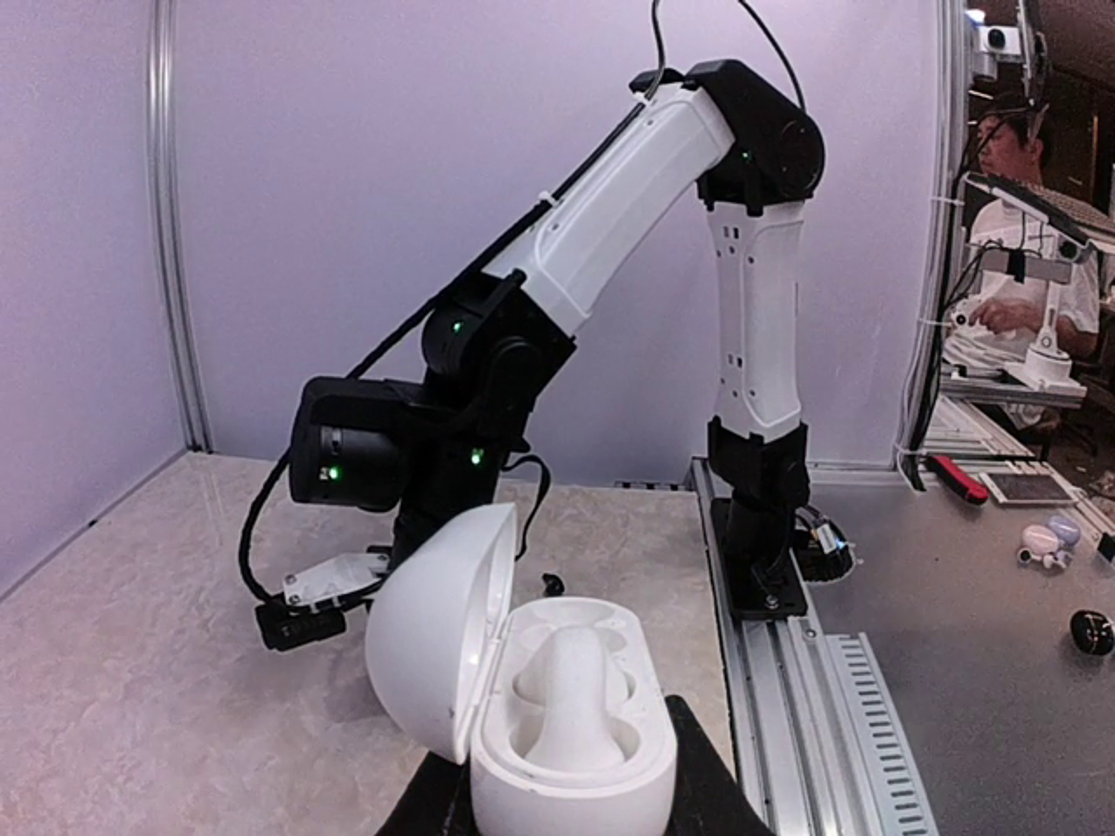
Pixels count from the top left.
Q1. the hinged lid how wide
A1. 1.8 cm

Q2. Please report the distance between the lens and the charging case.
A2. 7.4 cm

